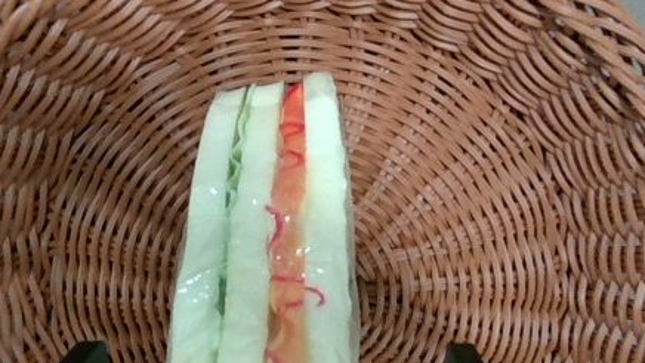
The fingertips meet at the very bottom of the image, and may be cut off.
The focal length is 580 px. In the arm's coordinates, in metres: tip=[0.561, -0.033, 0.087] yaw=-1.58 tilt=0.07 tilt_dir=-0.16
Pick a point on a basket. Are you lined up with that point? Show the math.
Basket: at (542, 222)
Where the gripper would land: (281, 351)
Error right in the image ~ 0.103 m
Error up in the image ~ 0.022 m
Image right, in the arm's axes = (cos(yaw), sin(yaw)) = (cos(-1.58), sin(-1.58)) = (-0.009, -1.000)
Image up, in the arm's axes = (-sin(yaw), cos(yaw)) = (1.000, -0.009)
Move = error right * image right + error up * image up = 0.103 * (-0.009, -1.000) + 0.022 * (1.000, -0.009) = (0.021, -0.103) m
Goal = tip + move = (0.561, -0.033) + (0.021, -0.103) = (0.582, -0.136) m
Distance to move = sqrt(0.021**2 + (-0.103)**2) = 0.105 m
Lined up (within 0.02 m)? 0.105 >= 0.02, so no
